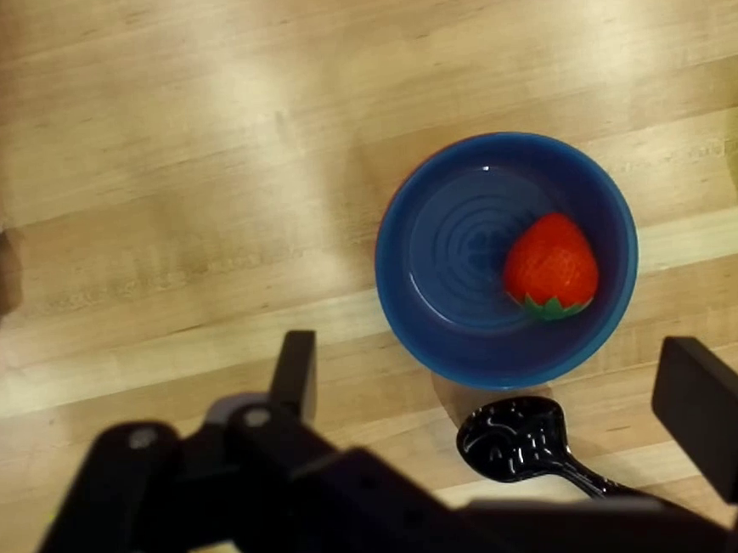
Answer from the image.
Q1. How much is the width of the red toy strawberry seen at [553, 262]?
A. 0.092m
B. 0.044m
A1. B. 0.044m

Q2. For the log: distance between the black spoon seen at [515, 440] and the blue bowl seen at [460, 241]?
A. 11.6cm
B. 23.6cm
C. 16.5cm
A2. A. 11.6cm

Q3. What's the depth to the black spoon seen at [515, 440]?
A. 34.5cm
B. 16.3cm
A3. A. 34.5cm

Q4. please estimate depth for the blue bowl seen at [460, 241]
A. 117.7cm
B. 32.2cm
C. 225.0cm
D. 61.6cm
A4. B. 32.2cm

